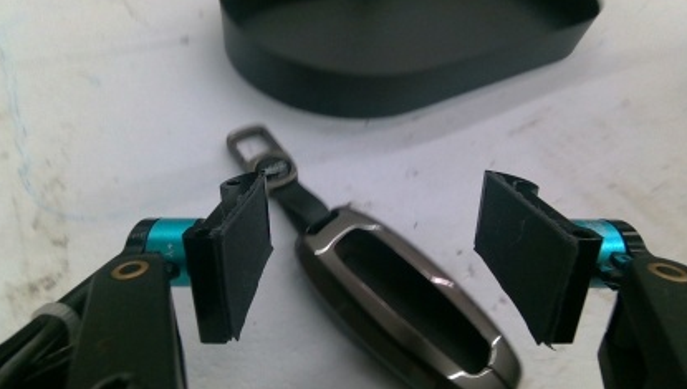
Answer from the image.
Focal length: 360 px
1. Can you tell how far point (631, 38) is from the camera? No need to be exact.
That's 312 millimetres.
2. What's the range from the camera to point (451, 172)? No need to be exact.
Looks like 185 millimetres.
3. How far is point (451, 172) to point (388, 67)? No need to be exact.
About 91 millimetres apart.
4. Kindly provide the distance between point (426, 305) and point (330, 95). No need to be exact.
Roughly 114 millimetres.
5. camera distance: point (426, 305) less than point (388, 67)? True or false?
true
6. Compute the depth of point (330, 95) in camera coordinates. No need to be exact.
Estimated at 185 millimetres.
